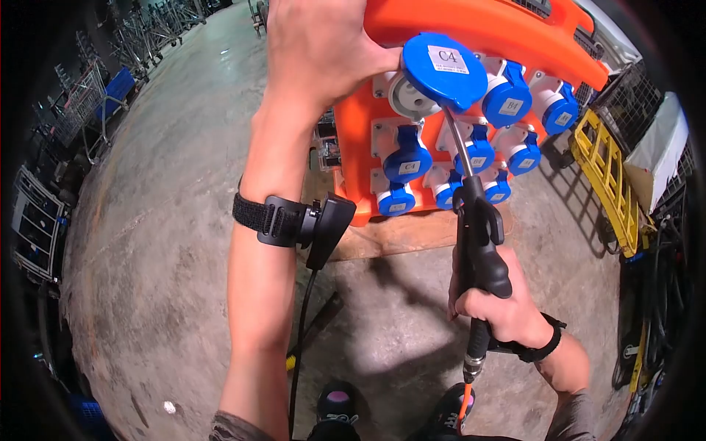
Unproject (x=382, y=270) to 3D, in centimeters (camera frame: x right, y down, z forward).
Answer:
(7.4, 12.1, 61.2)

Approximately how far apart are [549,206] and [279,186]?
3.338ft

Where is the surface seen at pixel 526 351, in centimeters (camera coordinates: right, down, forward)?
(18.3, 13.5, 16.2)

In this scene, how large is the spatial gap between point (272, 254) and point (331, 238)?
56mm

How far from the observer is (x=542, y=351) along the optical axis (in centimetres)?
15.0

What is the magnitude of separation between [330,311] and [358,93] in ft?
1.68

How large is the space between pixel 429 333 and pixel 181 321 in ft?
2.62

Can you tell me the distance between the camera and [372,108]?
0.836 ft

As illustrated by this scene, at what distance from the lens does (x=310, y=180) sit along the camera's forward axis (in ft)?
1.96

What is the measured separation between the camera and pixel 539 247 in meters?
0.62

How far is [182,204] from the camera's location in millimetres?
731

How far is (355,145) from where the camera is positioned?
12.19 inches

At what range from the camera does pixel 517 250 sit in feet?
1.98

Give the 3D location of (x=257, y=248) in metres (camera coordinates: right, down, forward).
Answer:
(-0.077, 0.017, 0.164)

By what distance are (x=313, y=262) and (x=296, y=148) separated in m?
0.11

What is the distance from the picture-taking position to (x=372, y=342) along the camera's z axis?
543mm

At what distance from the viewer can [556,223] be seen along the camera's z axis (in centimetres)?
65.7
